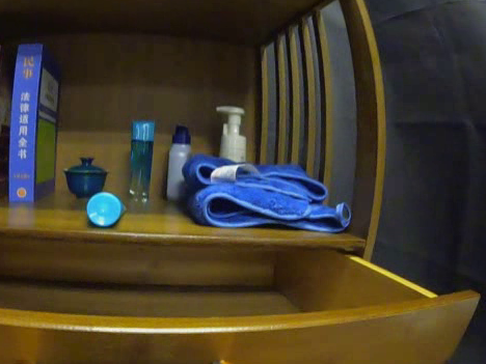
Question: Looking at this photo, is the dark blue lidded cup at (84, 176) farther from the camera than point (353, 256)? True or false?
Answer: true

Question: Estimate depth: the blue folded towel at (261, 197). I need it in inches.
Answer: The camera is 14.1 inches from the blue folded towel at (261, 197).

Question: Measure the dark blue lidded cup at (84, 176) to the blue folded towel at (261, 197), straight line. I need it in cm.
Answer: Just about 27.1 centimetres.

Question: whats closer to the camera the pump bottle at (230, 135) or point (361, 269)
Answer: Point (361, 269) is nearer the lens.

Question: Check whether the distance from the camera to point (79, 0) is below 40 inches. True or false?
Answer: true

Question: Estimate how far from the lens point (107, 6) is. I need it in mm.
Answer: About 464 millimetres from the camera.

